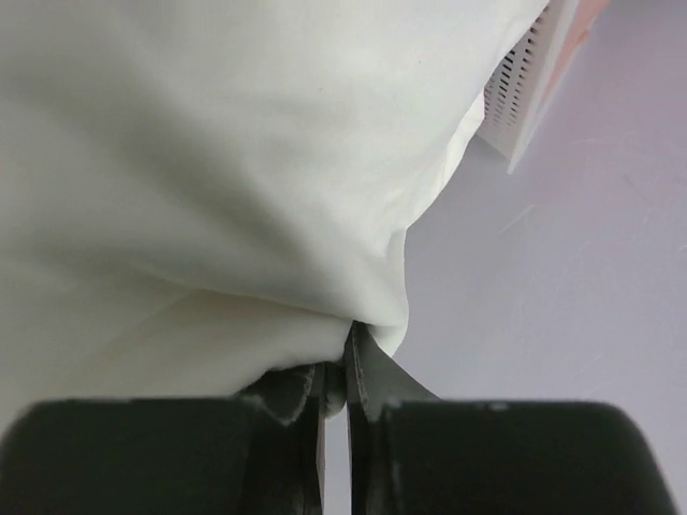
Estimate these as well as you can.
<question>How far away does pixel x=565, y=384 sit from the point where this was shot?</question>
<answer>44 centimetres.</answer>
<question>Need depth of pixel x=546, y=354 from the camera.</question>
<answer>45 centimetres.</answer>
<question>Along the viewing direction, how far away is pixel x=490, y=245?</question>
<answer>47 centimetres.</answer>
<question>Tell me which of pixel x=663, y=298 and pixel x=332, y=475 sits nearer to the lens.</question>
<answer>Pixel x=663, y=298.</answer>
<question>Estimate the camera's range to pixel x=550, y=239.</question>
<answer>46 centimetres.</answer>
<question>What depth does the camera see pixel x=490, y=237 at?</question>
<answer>48 centimetres.</answer>
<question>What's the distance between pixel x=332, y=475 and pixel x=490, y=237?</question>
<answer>33 centimetres.</answer>
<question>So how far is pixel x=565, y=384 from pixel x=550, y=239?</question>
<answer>16 centimetres.</answer>
